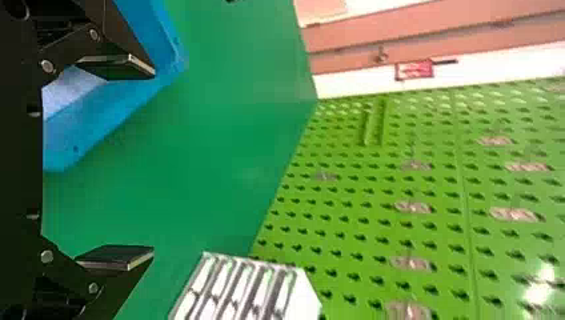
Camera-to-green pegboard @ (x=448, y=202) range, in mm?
680 millimetres
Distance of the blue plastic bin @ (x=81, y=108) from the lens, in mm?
333 millimetres
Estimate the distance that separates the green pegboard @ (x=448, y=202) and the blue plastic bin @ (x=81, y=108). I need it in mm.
734 millimetres
